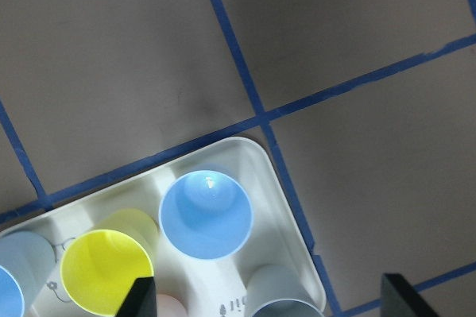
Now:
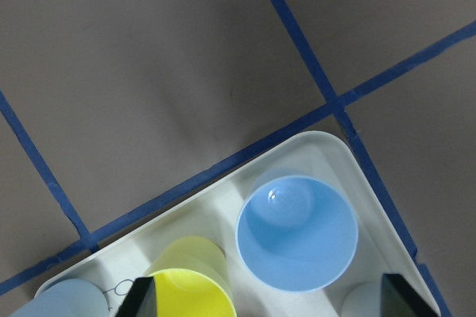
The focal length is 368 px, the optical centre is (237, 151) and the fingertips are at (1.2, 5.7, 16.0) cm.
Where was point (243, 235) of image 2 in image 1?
[168, 211]
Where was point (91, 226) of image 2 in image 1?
[48, 189]
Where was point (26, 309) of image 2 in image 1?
out of view
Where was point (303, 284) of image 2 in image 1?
[209, 254]
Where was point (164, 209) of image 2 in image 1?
[111, 183]
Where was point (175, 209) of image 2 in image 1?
[120, 184]
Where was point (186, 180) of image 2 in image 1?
[133, 162]
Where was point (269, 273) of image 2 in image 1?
[184, 244]
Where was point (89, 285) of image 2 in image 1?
[40, 238]
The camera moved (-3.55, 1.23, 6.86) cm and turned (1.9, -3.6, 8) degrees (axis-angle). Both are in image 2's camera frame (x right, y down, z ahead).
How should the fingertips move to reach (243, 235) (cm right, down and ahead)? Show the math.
Same point in image 1: (168, 211)
Lens distortion: small
Without the rotation = (168, 211) rotated by (-1.9, 3.6, -8) degrees = (201, 230)
Disparity in x = 201 - 243 = -42 px
Pixels from centre = 201 - 237 = -36 px
Depth = (focal length * move right - pixels from centre * move ahead) / disparity = (368 * (-3.55) - (-36) * 6.86) / (-42) = (-1306.4 - (-246.96)) / (-42) = -1059.44 / (-42) = 25.2 cm
Right of the camera = (x - centre x) * depth / focal length = (243 - 237) * 25.2 / 368 = 0.4 cm
Down from the camera = (y - centre y) * depth / focal length = (235 - 151) * 25.2 / 368 = 5.8 cm
From the fingertips = (right, down, depth) - fingertips = (0.4, 5.8, 25.2) - (1.2, 5.7, 16.0) = (-0.8, 0.1, 9.2) cm
Would closing now pinch that exact spot? no
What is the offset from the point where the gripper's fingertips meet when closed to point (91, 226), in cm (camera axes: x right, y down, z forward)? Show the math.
Same point in image 1: (48, 189)
Lens distortion: small
Without the rotation = (48, 189) rotated by (-1.9, 3.6, -8) degrees = (83, 224)
Disparity in x = 83 - 91 = -8 px, too small to triangulate
Estimated depth ~ 31.5 cm
Right of the camera = (x - centre x) * depth / focal length = (91 - 237) * 31.5 / 368 = -12.5 cm
Down from the camera = (y - centre y) * depth / focal length = (226 - 151) * 31.5 / 368 = 6.4 cm
From the fingertips = (right, down, depth) - fingertips = (-12.5, 6.4, 31.5) - (1.2, 5.7, 16.0) = (-13.7, 0.7, 15.5) cm
Would closing now pinch that exact spot? no
